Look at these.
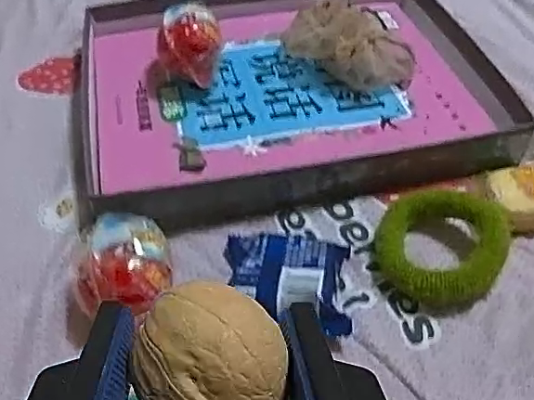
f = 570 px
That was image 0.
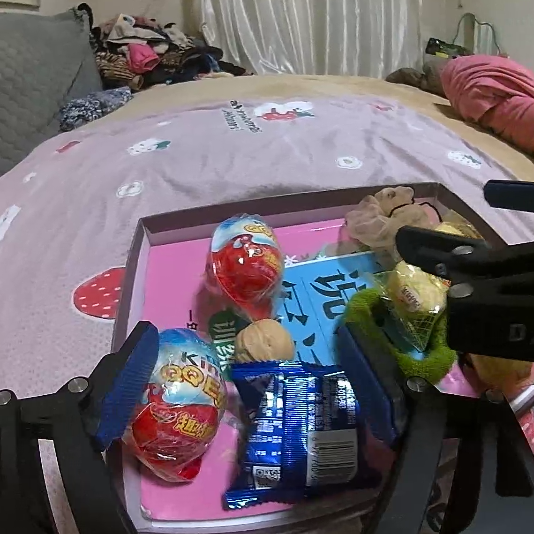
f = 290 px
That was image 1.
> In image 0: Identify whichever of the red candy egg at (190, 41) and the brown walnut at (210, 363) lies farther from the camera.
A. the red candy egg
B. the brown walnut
A. the red candy egg
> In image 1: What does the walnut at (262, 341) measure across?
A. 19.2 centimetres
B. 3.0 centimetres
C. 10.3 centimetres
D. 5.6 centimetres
B. 3.0 centimetres
